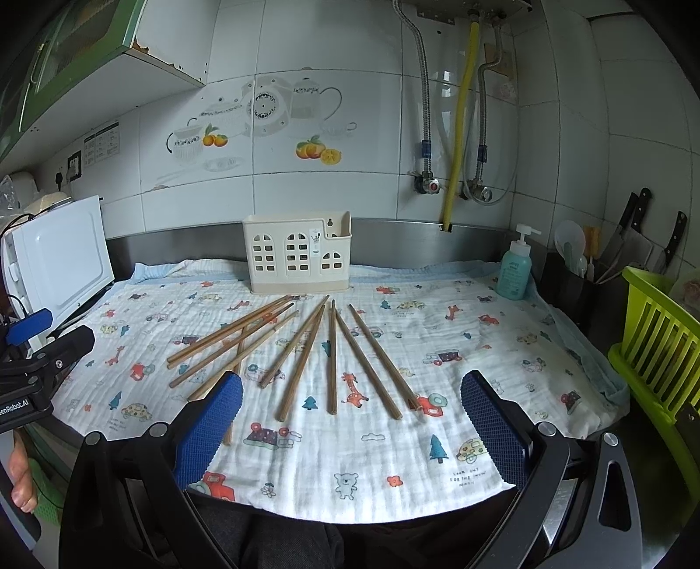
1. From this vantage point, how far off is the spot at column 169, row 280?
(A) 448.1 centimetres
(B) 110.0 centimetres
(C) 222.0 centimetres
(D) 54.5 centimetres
(D) 54.5 centimetres
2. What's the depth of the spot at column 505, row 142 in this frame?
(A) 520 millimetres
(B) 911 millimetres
(A) 520 millimetres
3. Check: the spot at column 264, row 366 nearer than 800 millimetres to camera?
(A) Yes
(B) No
(A) Yes
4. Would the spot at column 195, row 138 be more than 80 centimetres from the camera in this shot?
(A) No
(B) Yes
(A) No
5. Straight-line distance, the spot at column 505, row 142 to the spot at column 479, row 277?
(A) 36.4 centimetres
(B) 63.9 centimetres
(A) 36.4 centimetres
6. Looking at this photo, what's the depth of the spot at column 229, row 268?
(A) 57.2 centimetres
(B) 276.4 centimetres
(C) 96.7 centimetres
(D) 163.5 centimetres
(A) 57.2 centimetres
